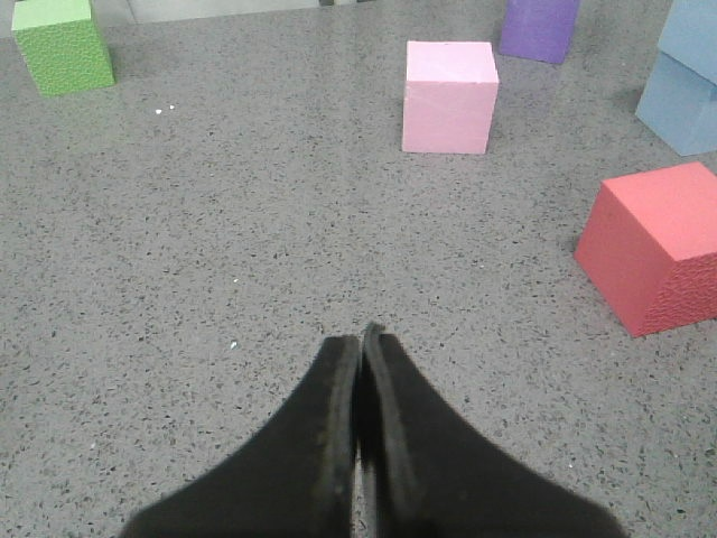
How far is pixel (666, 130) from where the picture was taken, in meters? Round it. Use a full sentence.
Looking through the camera, pixel (666, 130) is about 0.42 meters away.
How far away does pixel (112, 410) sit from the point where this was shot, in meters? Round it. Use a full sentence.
Pixel (112, 410) lies at roughly 0.27 meters from the camera.
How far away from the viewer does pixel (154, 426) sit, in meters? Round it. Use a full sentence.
Looking through the camera, pixel (154, 426) is about 0.26 meters away.
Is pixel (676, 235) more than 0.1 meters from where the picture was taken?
Yes
